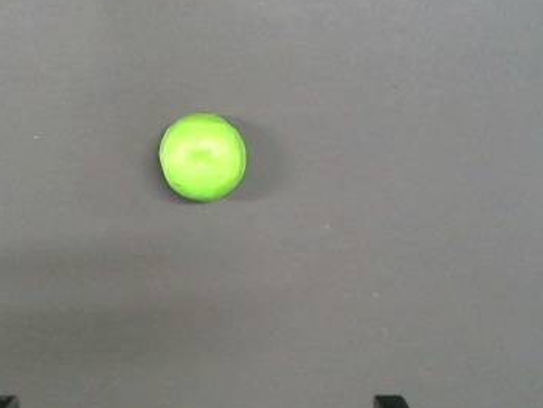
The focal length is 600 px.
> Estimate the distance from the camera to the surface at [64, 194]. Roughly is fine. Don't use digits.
Twenty-three inches
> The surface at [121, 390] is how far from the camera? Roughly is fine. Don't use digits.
Twenty-four inches
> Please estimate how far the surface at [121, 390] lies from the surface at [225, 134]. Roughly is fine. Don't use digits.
Twelve inches
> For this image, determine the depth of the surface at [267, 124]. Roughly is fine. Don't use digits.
Twenty-two inches
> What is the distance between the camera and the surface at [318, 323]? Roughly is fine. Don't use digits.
Twenty-four inches
